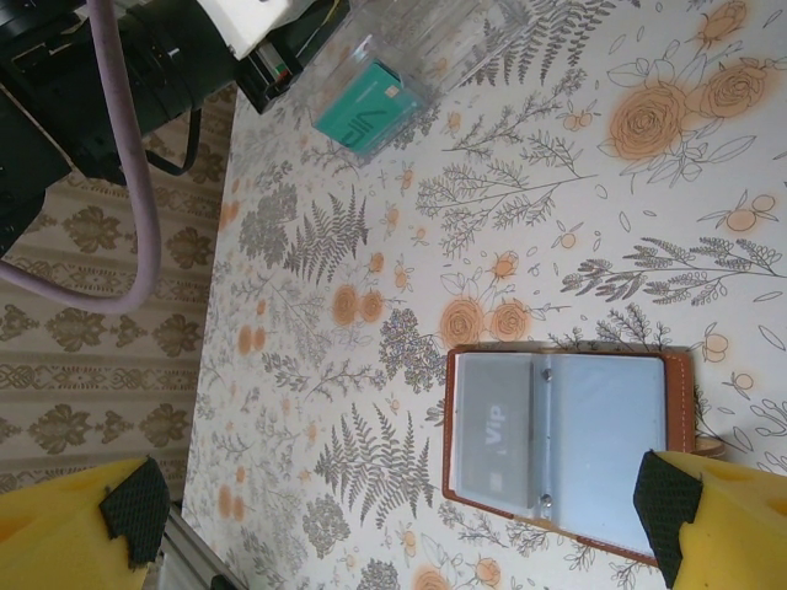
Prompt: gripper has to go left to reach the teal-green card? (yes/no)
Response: Yes

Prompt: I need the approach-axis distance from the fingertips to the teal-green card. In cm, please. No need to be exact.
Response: 37 cm

